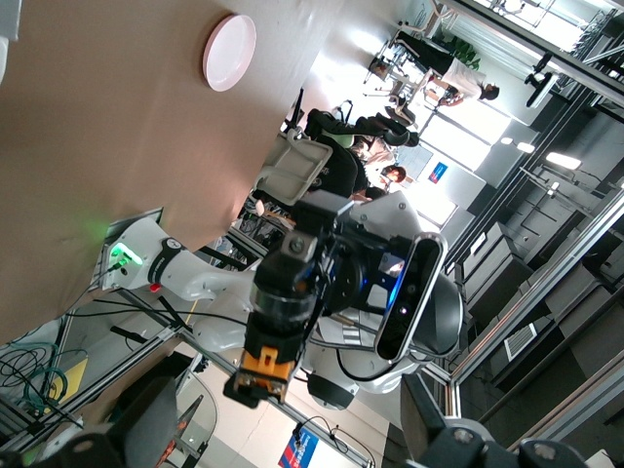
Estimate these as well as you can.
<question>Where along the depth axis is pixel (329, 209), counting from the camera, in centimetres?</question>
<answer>Pixel (329, 209) sits about 30.0 centimetres away.</answer>
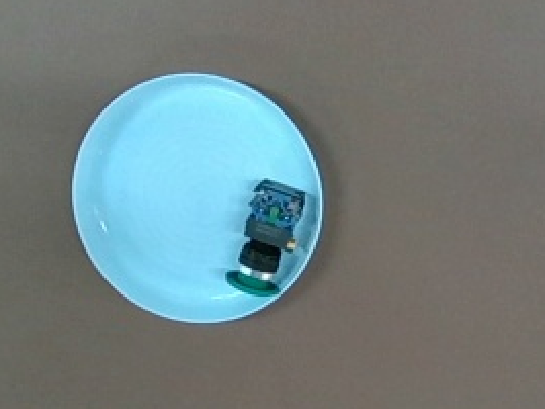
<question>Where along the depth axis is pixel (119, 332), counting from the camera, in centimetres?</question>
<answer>Pixel (119, 332) sits about 63.7 centimetres away.</answer>
